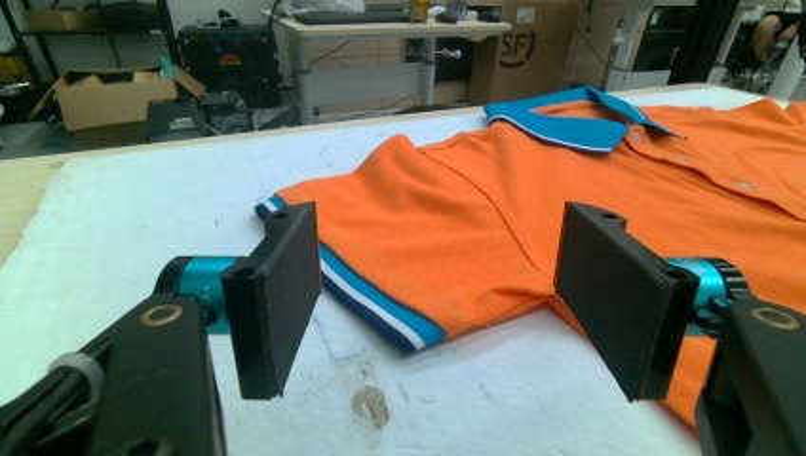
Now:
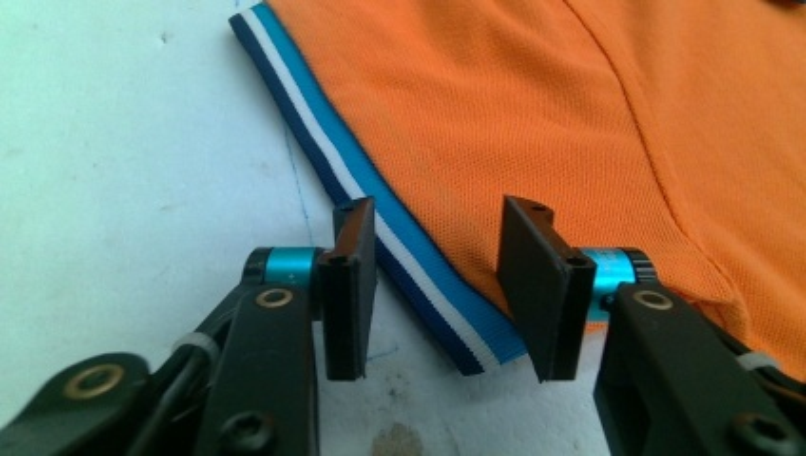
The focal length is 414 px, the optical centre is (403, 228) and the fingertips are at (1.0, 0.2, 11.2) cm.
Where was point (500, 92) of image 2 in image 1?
[420, 221]
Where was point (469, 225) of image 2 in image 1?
[402, 282]
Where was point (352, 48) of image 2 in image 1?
[327, 211]
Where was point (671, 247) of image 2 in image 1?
[527, 276]
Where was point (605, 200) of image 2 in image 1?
[488, 263]
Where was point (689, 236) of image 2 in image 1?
[542, 272]
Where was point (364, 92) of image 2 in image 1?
[336, 231]
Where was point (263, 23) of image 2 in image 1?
[274, 204]
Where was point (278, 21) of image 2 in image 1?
[283, 203]
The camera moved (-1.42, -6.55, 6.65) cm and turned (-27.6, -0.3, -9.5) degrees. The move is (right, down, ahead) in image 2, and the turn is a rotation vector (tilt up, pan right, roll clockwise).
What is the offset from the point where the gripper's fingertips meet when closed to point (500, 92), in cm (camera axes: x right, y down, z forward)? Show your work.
Same point in image 1: (420, 221)
Lens distortion: small
Without the rotation = (420, 221) rotated by (27.6, 0.3, 9.5) degrees = (444, 7)
Shift in y = 7 - 92 = -85 px
Pixels from centre = 7 - 228 = -221 px
Depth = (focal length × move down - pixels from centre × move ahead) / shift = (414 × (-6.55) - (-221) × 6.65) / (-85) = (-2711.7 - (-1469.65)) / (-85) = -1242.05 / (-85) = 14.6 cm
Right of the camera = (x - centre x) × depth / focal length = (500 - 403) × 14.6 / 414 = 3.4 cm
Down from the camera = (y - centre y) × depth / focal length = (92 - 228) × 14.6 / 414 = -4.8 cm
From the fingertips = (right, down, depth) - fingertips = (3.4, -4.8, 14.6) - (1.0, 0.2, 11.2) = (2.4, -5.0, 3.4) cm
Is that point where the fingertips would close? no
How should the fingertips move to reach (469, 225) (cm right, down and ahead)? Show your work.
Same point in image 1: (402, 282)
Lens distortion: small
Without the rotation = (402, 282) rotated by (27.6, 0.3, 9.5) degrees = (412, 76)
Shift in y = 76 - 225 = -149 px
Pixels from centre = 76 - 228 = -152 px
Depth = (focal length × move down - pixels from centre × move ahead) / shift = (414 × (-6.55) - (-152) × 6.65) / (-149) = (-2711.7 - (-1010.8)) / (-149) = -1700.9 / (-149) = 11.4 cm
Right of the camera = (x - centre x) × depth / focal length = (469 - 403) × 11.4 / 414 = 1.8 cm
Down from the camera = (y - centre y) × depth / focal length = (225 - 228) × 11.4 / 414 = -0.1 cm
From the fingertips = (right, down, depth) - fingertips = (1.8, -0.1, 11.4) - (1.0, 0.2, 11.2) = (0.8, -0.3, 0.2) cm
Is that point where the fingertips would close? yes
